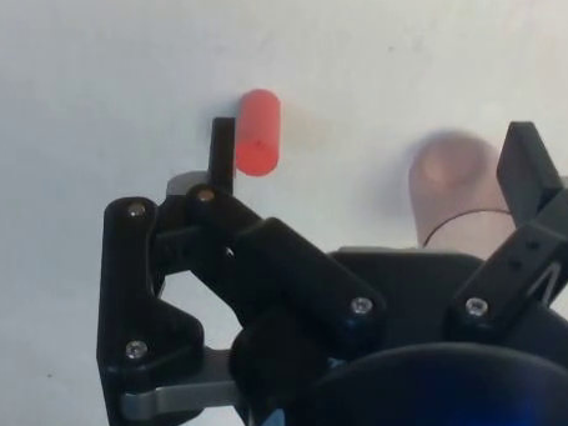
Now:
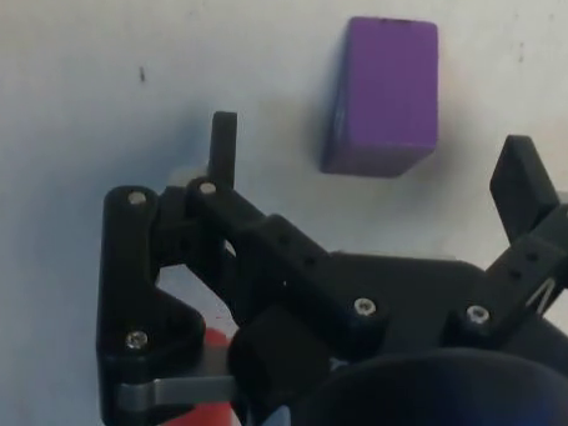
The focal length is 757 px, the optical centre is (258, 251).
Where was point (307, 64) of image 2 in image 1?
out of view
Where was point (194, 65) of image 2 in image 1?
out of view
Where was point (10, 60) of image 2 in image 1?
out of view
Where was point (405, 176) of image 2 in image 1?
out of view
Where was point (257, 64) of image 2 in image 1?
out of view
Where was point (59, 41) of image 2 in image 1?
out of view
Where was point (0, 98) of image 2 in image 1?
out of view
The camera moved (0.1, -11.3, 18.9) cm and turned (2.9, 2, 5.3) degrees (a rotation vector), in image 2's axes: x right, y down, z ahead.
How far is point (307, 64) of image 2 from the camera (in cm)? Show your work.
Match in image 1: out of view, so can't triangulate
Depth: about 25.0 cm
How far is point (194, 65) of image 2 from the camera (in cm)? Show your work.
Match in image 1: out of view, so can't triangulate
Depth: about 24.8 cm
